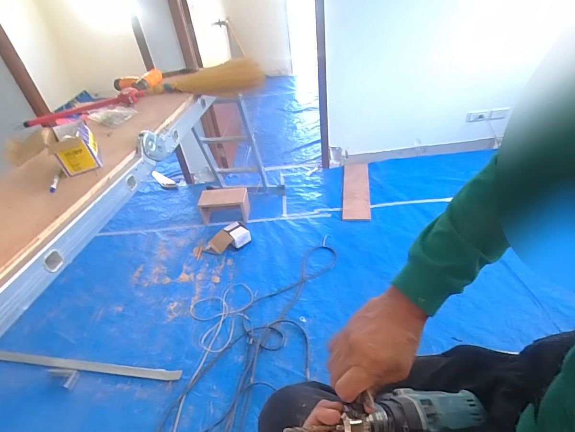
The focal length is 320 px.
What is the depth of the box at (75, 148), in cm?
78.4
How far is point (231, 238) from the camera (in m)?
1.831
